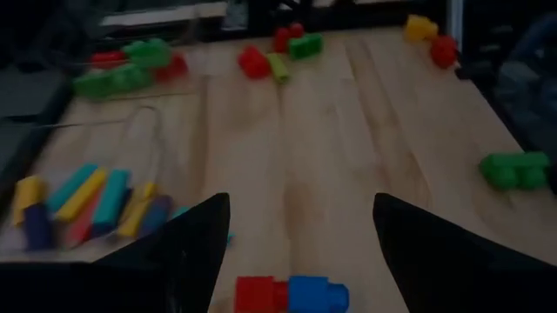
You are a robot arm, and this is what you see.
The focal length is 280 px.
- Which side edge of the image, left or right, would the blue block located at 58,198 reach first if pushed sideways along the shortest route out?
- left
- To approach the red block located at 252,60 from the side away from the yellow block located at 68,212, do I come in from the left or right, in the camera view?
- right
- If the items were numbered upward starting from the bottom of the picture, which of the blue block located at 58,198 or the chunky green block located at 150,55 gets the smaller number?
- the blue block
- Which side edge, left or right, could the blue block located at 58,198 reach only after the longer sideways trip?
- right
